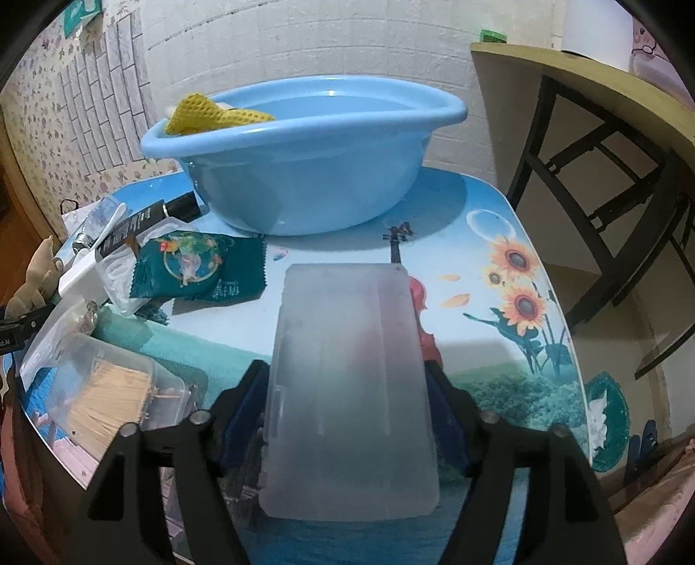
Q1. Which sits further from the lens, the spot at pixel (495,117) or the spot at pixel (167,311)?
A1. the spot at pixel (495,117)

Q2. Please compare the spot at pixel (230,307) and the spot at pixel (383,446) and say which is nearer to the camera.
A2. the spot at pixel (383,446)

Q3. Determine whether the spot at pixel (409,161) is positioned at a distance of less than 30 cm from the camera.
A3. yes

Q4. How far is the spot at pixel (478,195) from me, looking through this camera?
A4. 23.5 cm

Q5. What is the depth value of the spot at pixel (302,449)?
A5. 8.3 cm

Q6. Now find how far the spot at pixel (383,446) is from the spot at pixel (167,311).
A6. 15.2 cm

